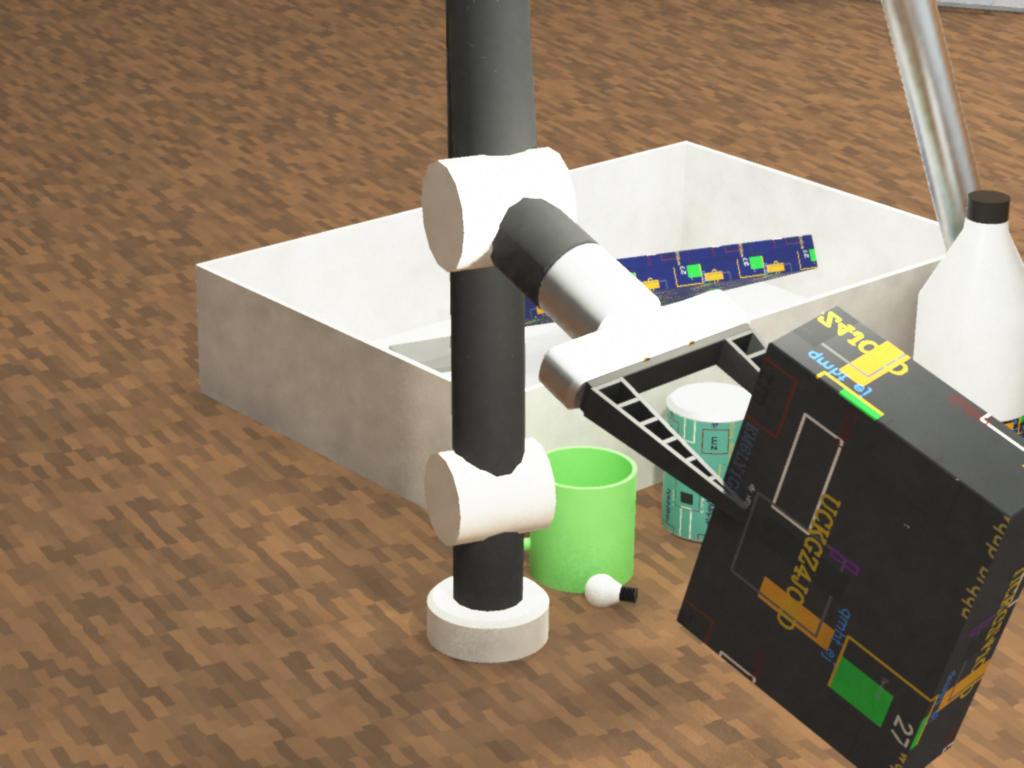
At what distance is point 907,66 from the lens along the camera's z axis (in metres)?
2.017

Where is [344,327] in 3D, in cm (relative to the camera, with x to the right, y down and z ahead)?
(-15.5, -5.2, 235.4)

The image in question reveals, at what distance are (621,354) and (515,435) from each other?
353mm

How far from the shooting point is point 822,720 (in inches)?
54.60

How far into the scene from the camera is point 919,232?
7.793 ft

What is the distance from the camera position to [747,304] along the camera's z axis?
8.166ft

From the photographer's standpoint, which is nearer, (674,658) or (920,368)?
(920,368)

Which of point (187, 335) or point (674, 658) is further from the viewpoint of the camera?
point (187, 335)

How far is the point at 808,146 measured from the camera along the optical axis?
2.995 m

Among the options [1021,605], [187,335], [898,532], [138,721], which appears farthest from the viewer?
[187,335]

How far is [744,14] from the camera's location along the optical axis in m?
3.584

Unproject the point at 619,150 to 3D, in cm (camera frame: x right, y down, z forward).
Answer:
(12.5, -27.2, 297.0)

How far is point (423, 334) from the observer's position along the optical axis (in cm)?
240.1

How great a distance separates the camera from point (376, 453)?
2084 millimetres

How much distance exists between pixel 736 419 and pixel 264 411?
0.455m

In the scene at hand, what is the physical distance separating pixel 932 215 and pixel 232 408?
0.900 meters

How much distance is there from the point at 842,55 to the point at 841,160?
18.75 inches
